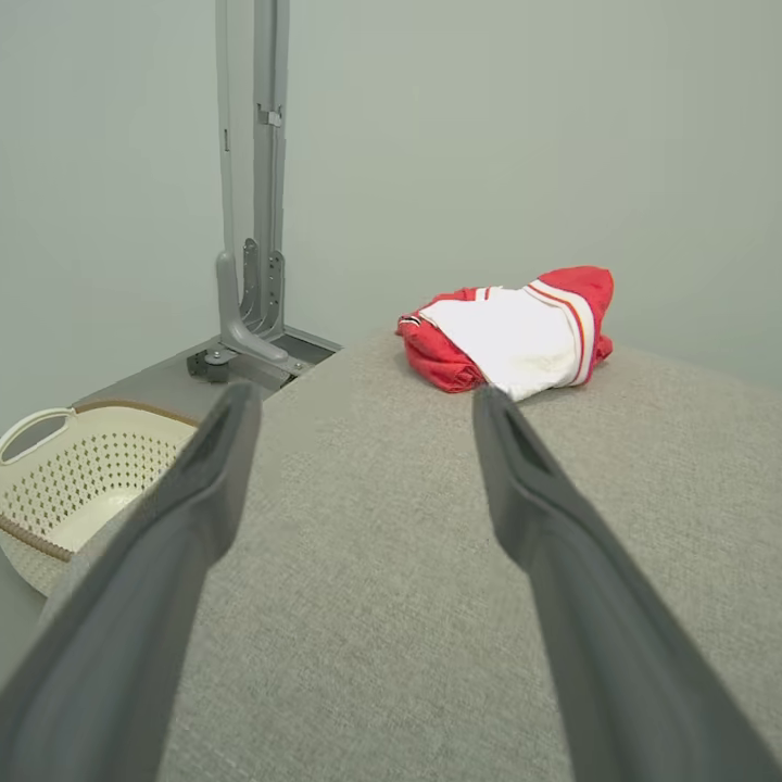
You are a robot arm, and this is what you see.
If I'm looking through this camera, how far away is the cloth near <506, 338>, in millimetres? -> It's 407 millimetres away.
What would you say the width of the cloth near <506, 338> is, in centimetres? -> Best guess: 14.5 centimetres.
